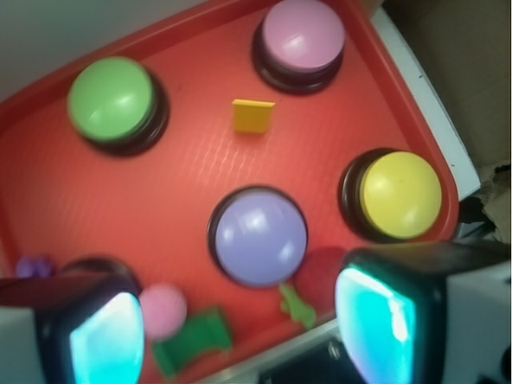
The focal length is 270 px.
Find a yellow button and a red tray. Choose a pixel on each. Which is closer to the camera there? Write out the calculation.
Yellow button: pixel (401, 187), depth: about 20.4 cm
Red tray: pixel (74, 202), depth: about 23.3 cm
Comparison: 20.4 < 23.3
Closer: yellow button
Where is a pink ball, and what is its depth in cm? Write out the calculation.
Position in the image: (162, 302)
Opposite edges: (159, 284), (169, 337)
Span in pixels = sqrt((169 - 159)^2 + (337 - 284)^2) = 54 px
Actual span: about 4.1 cm
Depth = focal length * actual span / span in pixels = 270 * 4.1 / 54 = 20.5 cm
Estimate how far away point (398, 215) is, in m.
0.20
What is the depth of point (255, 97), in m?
0.25
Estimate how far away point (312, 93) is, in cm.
24.8
